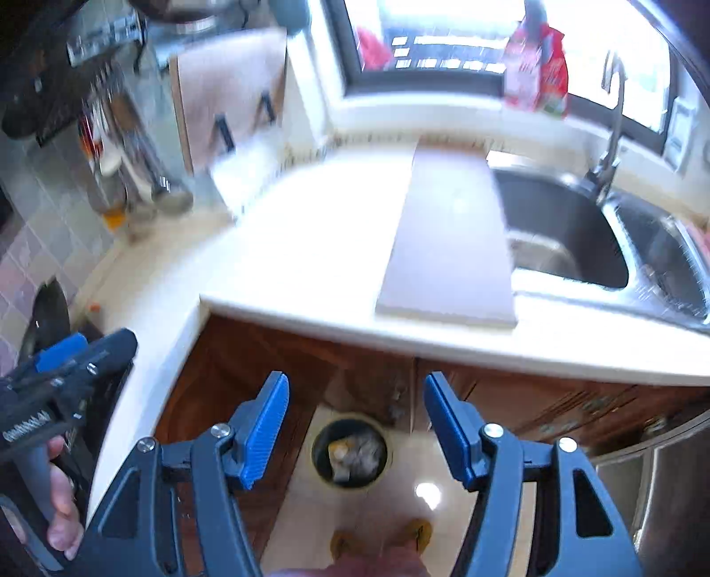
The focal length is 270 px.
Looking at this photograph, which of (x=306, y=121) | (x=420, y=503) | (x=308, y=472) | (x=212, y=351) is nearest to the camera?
(x=212, y=351)

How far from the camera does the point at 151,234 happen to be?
2.055 feet

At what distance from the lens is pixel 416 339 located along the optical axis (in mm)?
291

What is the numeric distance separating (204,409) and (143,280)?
1.077 ft

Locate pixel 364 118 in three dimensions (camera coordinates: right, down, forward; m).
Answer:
(0.023, -0.490, 0.592)

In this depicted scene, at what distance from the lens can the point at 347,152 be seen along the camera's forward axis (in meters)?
0.62

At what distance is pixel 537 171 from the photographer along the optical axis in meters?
0.47

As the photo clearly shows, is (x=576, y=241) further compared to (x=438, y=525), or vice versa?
(x=438, y=525)

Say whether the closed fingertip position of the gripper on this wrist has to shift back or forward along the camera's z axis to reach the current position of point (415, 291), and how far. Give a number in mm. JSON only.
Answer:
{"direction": "forward", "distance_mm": 187}

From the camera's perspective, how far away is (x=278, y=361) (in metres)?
0.61

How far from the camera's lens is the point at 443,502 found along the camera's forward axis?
2.350 feet

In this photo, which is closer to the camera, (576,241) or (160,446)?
(160,446)

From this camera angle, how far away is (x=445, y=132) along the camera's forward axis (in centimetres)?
55.7

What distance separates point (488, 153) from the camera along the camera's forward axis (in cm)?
52.3

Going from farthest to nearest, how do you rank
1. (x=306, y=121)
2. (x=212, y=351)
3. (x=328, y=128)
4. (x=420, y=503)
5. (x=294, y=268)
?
1. (x=420, y=503)
2. (x=328, y=128)
3. (x=306, y=121)
4. (x=212, y=351)
5. (x=294, y=268)

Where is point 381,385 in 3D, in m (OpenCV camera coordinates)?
(0.046, 0.143, 0.471)

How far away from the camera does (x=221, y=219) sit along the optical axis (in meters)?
0.51

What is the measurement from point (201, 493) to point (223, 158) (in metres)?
0.54

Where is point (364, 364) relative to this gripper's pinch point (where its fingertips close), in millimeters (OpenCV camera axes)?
(12, 53, 276)

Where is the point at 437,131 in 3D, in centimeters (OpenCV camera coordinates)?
(20.6, -43.8, 56.1)

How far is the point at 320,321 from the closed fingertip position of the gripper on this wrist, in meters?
0.20

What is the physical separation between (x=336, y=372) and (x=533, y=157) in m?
0.69

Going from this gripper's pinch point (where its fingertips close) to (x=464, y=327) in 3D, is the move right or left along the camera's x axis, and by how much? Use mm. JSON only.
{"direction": "right", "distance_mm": 119}

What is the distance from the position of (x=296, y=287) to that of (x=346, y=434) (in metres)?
0.65

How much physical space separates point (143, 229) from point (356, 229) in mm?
686

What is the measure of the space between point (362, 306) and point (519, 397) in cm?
32.4

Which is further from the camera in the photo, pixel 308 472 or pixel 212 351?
pixel 308 472
